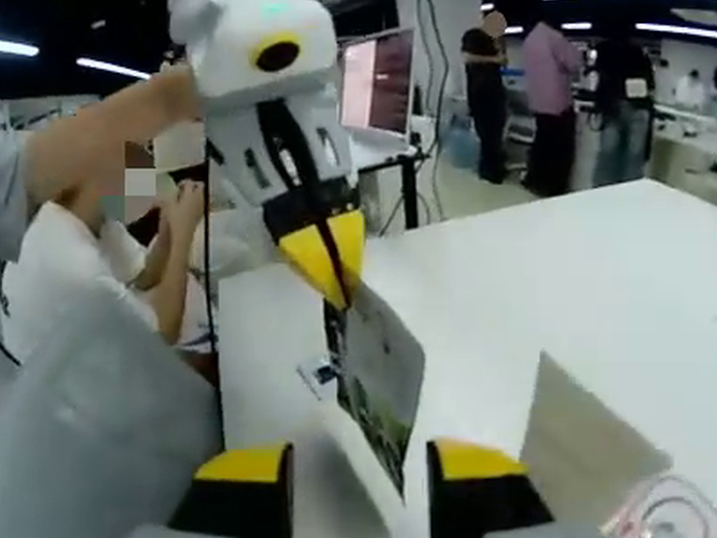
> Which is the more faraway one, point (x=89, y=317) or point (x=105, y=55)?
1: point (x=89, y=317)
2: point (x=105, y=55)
2
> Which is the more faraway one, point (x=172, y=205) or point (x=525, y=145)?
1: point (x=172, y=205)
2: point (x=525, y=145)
2
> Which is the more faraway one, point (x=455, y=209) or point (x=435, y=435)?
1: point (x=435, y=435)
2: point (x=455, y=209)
2
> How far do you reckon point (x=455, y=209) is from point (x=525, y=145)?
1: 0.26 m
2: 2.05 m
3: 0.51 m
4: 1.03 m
4
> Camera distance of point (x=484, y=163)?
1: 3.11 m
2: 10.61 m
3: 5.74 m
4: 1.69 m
1
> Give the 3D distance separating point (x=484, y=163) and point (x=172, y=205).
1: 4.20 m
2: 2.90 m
2
